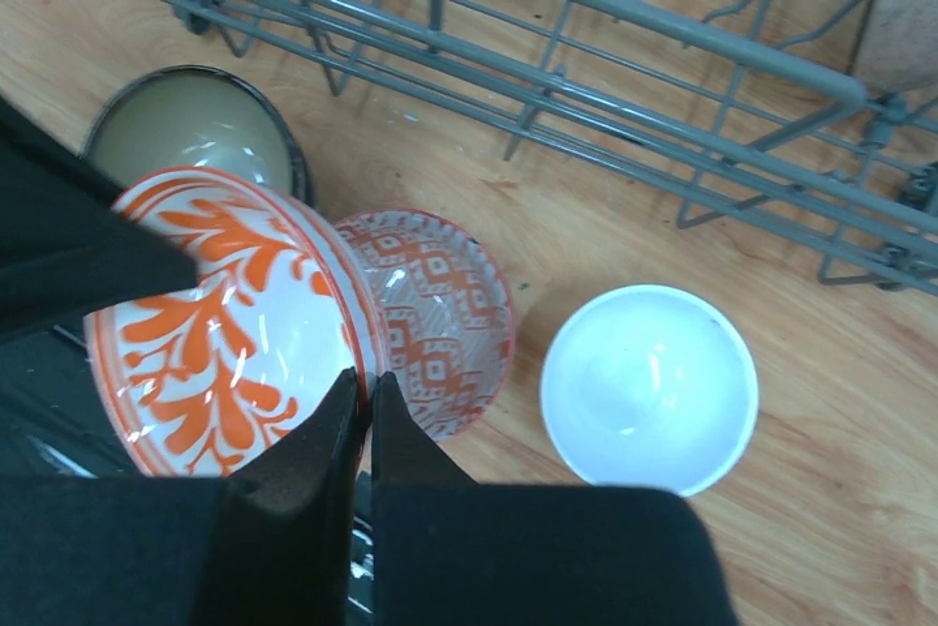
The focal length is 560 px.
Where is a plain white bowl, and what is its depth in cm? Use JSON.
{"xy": [648, 385], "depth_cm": 33.8}
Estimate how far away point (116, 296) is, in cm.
18.6
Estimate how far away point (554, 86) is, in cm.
20.8
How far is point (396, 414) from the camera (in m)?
0.11
